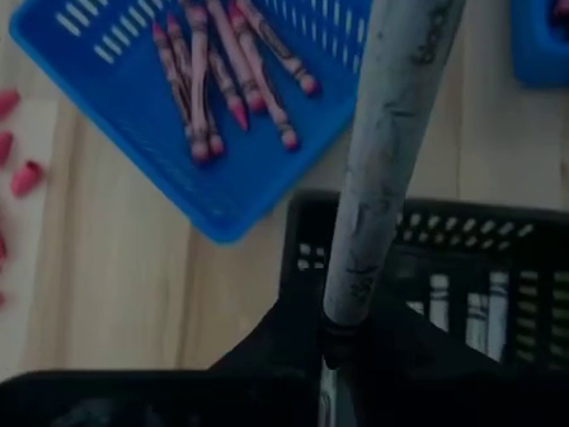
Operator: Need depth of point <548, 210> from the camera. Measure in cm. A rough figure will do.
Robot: Roughly 14 cm
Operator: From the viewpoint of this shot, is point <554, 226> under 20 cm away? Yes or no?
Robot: Yes
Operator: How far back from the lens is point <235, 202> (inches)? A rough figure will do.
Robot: Roughly 8 in
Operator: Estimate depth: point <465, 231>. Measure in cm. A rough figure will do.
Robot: Roughly 16 cm
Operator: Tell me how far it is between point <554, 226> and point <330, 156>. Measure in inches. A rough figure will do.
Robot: Roughly 4 in
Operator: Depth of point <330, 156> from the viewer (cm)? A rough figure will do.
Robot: Roughly 21 cm
